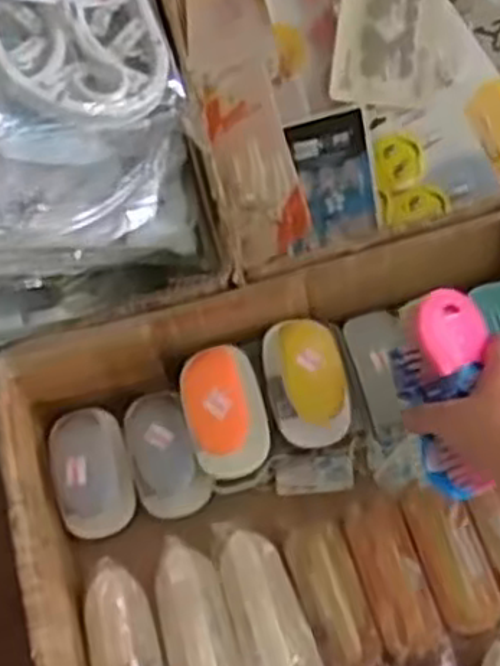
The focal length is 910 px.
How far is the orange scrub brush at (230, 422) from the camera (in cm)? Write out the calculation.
Opposite edges: (207, 348), (244, 479)
Physical span across the line of sight ~ 11.2 cm
Span in pixels = sqrt((244 - 207)**2 + (479 - 348)**2) = 136 px
Depth = focal length * physical span / span in pixels = 910 * 11.2 / 136 = 74.9 cm
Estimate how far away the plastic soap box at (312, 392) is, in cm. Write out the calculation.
Opposite edges: (295, 319), (319, 450)
Physical span across the line of sight ~ 11.1 cm
Span in pixels = sqrt((319 - 295)**2 + (450 - 319)**2) = 133 px
Depth = focal length * physical span / span in pixels = 910 * 11.1 / 133 = 75.9 cm
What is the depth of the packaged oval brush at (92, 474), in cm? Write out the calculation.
Opposite edges: (76, 410), (107, 538)
Physical span across the line of sight ~ 11.2 cm
Span in pixels = sqrt((107 - 76)**2 + (538 - 410)**2) = 132 px
Depth = focal length * physical span / span in pixels = 910 * 11.2 / 132 = 77.2 cm
